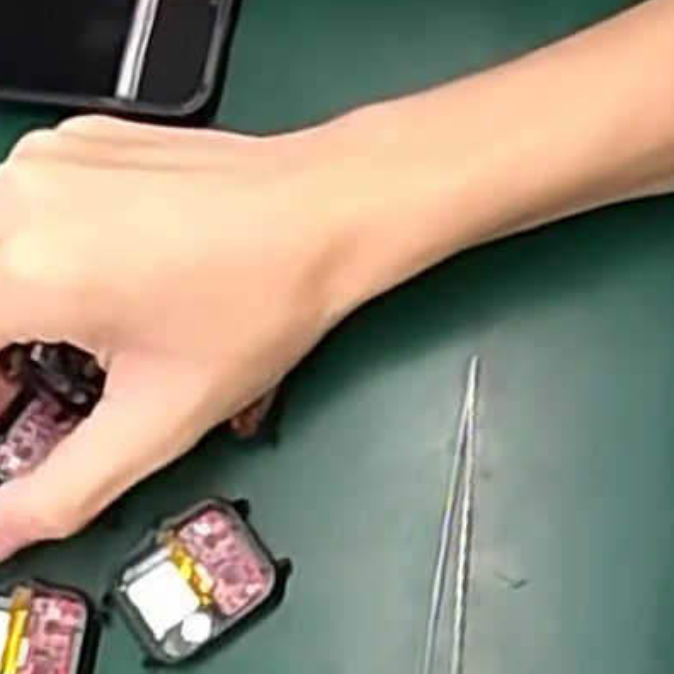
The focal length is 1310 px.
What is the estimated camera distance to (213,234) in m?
0.37

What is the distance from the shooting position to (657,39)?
15.05 inches

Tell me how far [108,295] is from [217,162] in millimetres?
55

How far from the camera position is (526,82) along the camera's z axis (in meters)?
0.39

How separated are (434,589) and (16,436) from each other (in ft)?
0.44

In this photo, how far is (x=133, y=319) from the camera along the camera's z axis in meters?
0.36

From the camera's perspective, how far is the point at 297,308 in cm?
37.9

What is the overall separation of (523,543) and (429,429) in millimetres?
46

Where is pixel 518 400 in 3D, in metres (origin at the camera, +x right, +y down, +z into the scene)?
(0.056, 0.020, 0.404)

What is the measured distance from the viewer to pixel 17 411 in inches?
16.13

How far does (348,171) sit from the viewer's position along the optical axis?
1.245ft

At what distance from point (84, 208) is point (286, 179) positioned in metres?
0.06

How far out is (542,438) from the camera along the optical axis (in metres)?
0.40

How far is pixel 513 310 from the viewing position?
40.8 centimetres

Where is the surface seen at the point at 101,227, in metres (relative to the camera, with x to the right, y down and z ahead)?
(-0.062, -0.029, 0.359)

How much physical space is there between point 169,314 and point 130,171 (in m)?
0.04

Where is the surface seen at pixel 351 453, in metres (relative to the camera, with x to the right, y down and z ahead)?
(0.005, 0.036, 0.407)
